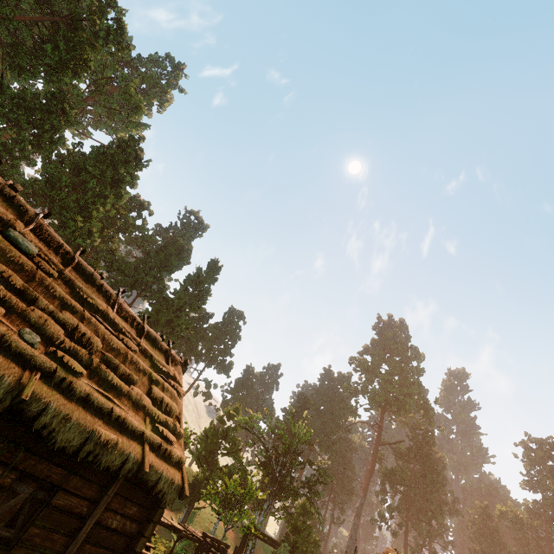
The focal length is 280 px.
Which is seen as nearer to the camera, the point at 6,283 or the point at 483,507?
the point at 6,283

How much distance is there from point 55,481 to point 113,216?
3864 cm

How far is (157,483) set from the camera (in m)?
9.13

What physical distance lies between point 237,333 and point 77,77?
46562 mm

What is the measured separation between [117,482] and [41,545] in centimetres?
179

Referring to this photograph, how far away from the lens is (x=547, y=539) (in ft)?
148

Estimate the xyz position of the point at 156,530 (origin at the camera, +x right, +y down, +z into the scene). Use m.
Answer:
(-10.47, 21.95, 24.02)

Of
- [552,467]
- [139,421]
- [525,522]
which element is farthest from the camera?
[552,467]

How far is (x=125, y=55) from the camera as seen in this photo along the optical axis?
4975 cm

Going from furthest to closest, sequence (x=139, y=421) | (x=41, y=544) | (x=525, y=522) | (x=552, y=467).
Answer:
(x=552, y=467)
(x=525, y=522)
(x=139, y=421)
(x=41, y=544)

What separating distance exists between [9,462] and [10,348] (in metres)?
2.56

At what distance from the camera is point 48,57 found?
27969 mm

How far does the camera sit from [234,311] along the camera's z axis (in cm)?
6191

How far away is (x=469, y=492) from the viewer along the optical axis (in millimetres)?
68500

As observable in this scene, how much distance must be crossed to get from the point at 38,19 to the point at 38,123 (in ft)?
33.5

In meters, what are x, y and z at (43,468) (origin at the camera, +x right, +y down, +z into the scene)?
(-5.70, 4.69, 6.77)

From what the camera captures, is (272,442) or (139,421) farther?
(272,442)

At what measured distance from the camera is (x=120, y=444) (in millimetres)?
7992

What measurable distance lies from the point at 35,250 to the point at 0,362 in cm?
409

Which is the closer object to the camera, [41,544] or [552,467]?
[41,544]

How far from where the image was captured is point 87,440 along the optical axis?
285 inches

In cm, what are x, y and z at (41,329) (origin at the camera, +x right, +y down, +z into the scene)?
(-647, 144, 760)

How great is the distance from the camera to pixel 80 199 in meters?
33.8
